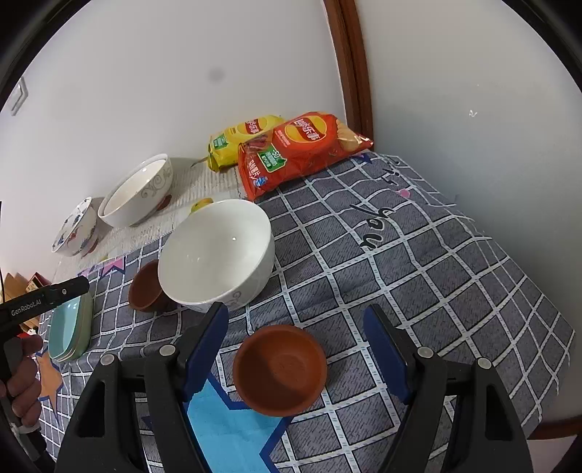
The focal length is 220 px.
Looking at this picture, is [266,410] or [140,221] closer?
[266,410]

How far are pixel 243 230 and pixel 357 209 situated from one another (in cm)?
13.5

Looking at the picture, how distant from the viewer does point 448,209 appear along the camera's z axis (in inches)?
9.31

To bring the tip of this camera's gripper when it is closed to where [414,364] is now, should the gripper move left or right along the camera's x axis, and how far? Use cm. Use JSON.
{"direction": "right", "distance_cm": 4.1}

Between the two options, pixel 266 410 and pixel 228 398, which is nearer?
pixel 266 410

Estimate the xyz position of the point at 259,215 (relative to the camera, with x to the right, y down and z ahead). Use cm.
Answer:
(-3.4, -3.1, 21.3)

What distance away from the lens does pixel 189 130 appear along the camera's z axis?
16.73 inches

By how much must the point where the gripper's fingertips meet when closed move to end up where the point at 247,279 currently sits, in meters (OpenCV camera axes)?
(-0.038, -0.012, 0.039)

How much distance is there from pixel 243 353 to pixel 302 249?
128 millimetres

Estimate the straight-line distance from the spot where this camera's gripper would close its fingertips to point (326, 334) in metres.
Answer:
0.068

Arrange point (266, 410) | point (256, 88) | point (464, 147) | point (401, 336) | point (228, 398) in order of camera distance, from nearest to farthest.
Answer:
point (401, 336), point (266, 410), point (228, 398), point (464, 147), point (256, 88)

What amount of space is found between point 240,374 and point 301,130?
0.319 meters

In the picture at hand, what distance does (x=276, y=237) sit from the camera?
0.258m

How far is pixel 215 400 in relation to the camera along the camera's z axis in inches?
6.24

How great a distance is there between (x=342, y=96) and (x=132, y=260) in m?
0.593

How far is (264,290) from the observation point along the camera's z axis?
0.219 meters

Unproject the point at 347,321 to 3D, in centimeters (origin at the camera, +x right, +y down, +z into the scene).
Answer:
(4.5, 6.4, 18.2)

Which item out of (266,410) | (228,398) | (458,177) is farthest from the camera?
(458,177)

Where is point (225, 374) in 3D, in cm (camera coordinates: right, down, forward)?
(-6.4, 11.6, 17.4)

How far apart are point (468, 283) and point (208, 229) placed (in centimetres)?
28.0

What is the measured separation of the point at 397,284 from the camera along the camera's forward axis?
193 millimetres

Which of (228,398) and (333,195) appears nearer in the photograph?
(228,398)

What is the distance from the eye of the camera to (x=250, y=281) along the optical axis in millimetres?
172

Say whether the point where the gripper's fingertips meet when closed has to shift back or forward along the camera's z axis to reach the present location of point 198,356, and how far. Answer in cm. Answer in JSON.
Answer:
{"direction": "back", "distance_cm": 5.7}

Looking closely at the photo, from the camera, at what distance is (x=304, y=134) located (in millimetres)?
301

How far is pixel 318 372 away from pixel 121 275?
34.0cm

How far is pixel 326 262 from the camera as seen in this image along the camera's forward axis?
21.1 cm
